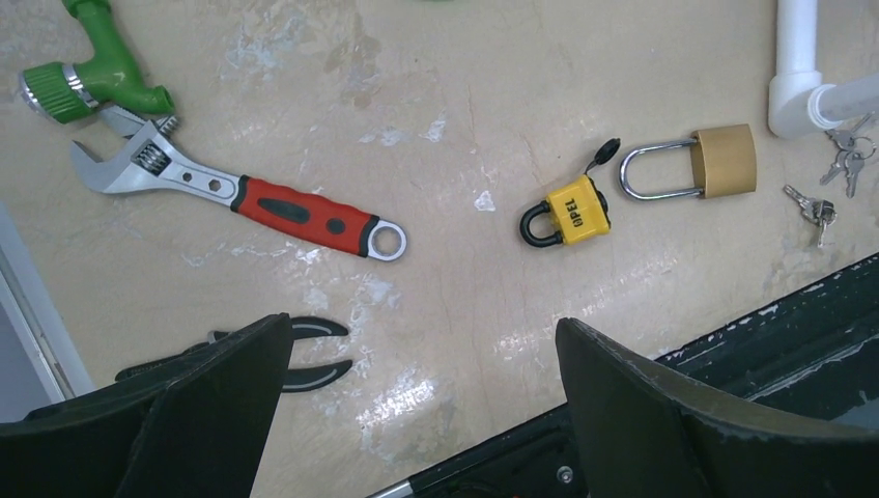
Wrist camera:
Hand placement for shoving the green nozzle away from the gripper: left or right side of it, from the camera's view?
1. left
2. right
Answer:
2
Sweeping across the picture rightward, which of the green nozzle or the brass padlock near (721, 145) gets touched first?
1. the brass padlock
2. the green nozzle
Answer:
2
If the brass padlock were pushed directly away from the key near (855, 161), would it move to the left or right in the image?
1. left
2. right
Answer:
1
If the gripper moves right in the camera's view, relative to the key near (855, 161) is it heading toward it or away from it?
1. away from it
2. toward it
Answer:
2
